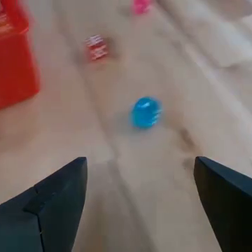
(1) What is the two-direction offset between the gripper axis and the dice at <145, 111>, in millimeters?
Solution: Right by 3mm, then up by 14mm
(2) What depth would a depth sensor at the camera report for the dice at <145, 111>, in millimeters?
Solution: Around 141mm
